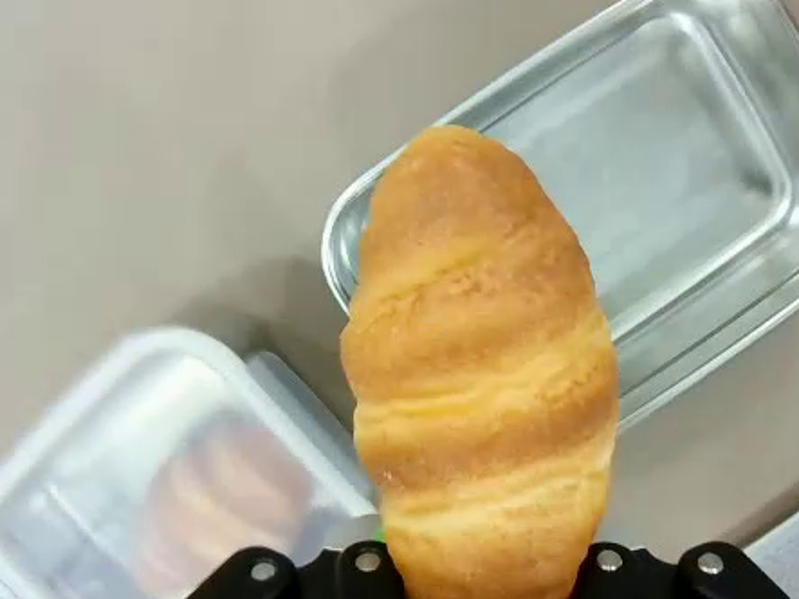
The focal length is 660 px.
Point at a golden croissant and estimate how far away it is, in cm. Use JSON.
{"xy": [477, 392], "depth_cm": 9.8}
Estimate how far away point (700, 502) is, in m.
0.31
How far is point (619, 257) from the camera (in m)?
0.27
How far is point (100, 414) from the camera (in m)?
0.27
